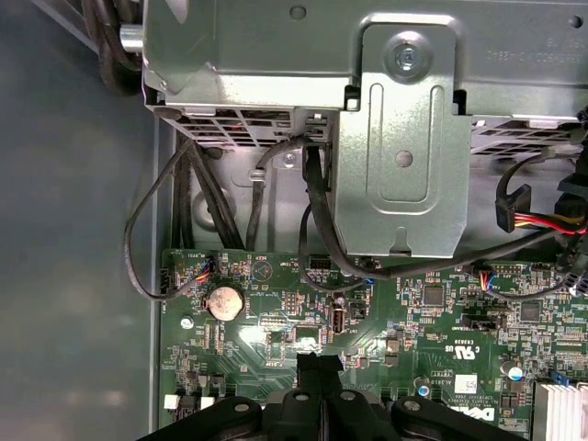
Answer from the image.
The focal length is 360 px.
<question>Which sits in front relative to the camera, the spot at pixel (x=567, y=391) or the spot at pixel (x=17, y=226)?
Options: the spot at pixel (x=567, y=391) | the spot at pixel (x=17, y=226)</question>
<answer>the spot at pixel (x=17, y=226)</answer>
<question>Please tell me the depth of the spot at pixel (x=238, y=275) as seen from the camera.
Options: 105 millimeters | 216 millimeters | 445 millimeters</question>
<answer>216 millimeters</answer>
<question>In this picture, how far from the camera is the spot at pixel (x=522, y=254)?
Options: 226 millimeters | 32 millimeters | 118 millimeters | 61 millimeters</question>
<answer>226 millimeters</answer>
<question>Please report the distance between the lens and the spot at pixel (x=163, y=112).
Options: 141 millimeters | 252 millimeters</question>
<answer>141 millimeters</answer>
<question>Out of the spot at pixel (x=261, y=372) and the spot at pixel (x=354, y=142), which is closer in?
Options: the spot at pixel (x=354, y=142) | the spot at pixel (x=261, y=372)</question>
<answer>the spot at pixel (x=354, y=142)</answer>
